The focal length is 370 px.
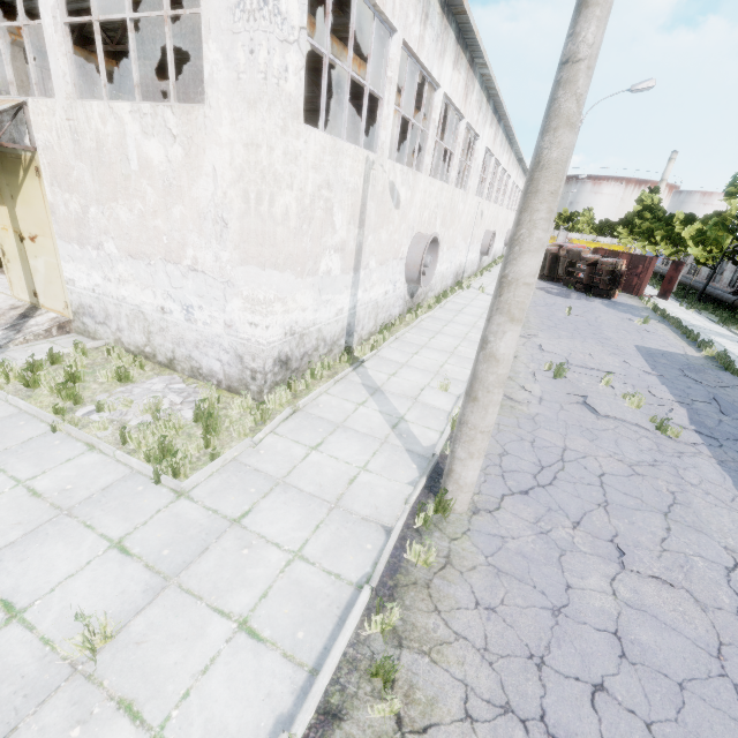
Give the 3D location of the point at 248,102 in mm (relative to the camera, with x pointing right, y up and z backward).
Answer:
(-1924, 4261, -5891)

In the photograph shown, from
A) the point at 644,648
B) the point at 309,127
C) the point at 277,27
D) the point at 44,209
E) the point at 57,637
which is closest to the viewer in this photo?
the point at 57,637

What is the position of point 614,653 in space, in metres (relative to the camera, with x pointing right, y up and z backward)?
(2.76, -3.20, -4.16)

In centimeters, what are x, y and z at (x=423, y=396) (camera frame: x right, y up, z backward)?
(136, -67, -919)

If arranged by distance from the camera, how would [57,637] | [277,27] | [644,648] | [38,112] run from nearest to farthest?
[57,637]
[644,648]
[277,27]
[38,112]

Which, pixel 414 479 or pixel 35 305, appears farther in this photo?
pixel 35 305

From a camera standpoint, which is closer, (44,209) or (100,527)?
(100,527)

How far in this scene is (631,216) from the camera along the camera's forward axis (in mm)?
51125

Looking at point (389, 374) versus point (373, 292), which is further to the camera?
point (373, 292)

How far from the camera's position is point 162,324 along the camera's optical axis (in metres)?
8.53

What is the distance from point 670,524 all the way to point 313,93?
2790 cm

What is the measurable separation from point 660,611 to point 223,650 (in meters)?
5.27

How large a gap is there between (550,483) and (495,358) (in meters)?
3.45

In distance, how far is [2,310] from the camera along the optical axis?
10.3m

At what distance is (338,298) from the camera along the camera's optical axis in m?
9.73

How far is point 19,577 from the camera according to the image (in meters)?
4.11

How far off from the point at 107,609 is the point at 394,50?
11896 mm

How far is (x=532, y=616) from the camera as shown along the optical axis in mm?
4430

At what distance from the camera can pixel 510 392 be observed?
10156mm

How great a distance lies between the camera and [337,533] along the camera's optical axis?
17.0ft

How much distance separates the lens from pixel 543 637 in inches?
166

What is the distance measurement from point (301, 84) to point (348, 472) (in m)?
6.72

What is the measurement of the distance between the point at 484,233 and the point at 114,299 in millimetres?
26765
